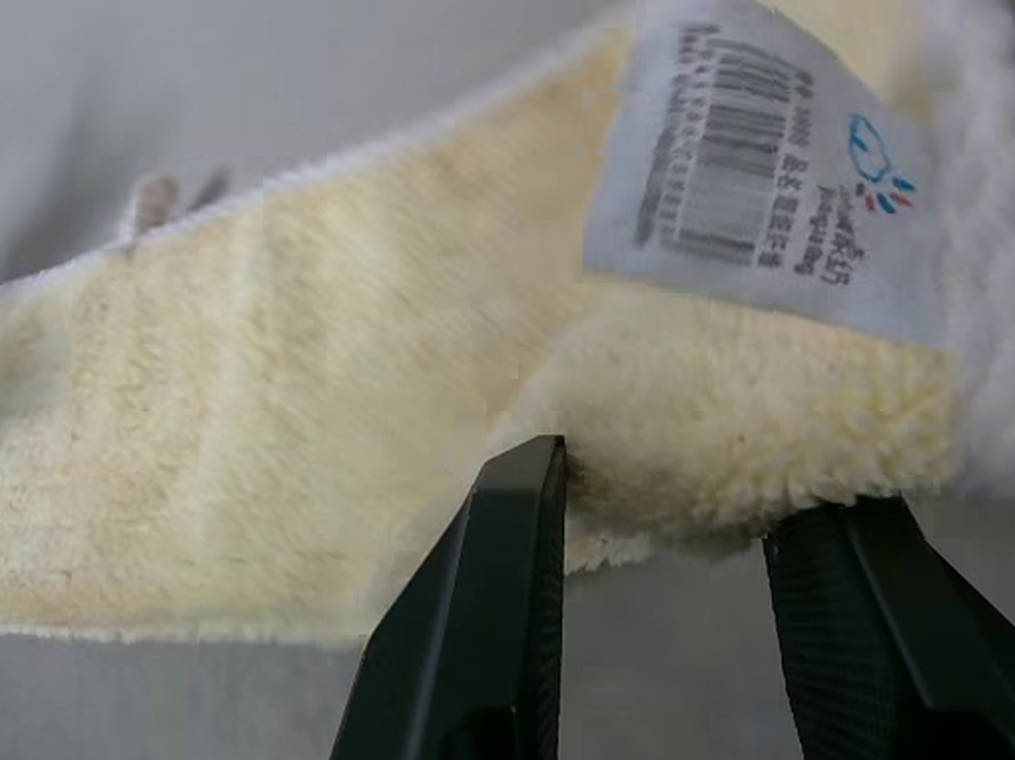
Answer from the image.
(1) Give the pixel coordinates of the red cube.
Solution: red cube not visible
